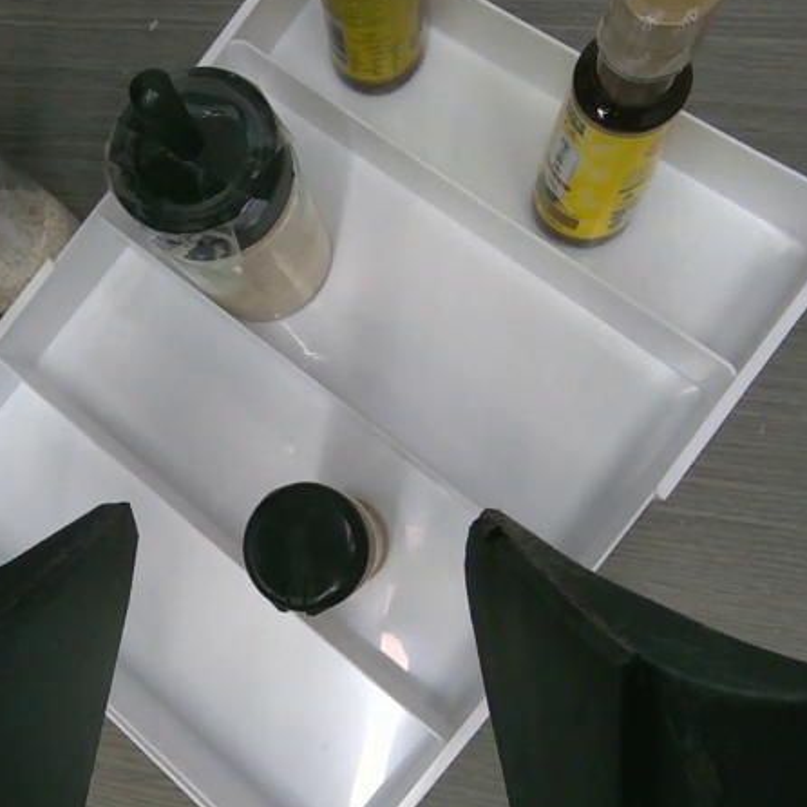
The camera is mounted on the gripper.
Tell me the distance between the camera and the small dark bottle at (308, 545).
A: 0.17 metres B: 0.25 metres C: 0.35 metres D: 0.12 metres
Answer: B
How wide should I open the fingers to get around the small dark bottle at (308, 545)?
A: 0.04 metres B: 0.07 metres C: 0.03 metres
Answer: A
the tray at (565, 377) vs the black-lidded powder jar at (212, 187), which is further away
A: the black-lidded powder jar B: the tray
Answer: B
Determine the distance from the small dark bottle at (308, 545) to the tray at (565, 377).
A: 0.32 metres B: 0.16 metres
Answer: B
